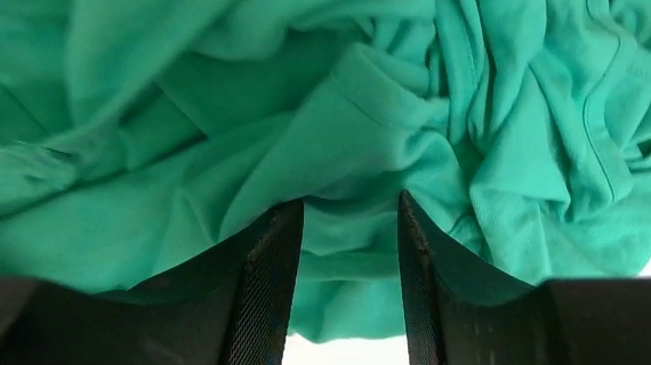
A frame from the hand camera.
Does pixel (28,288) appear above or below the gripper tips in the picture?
below
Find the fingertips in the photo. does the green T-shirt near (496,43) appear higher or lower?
higher
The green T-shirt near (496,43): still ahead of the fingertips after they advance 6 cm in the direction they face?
no
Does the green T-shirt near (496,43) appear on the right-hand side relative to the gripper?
yes
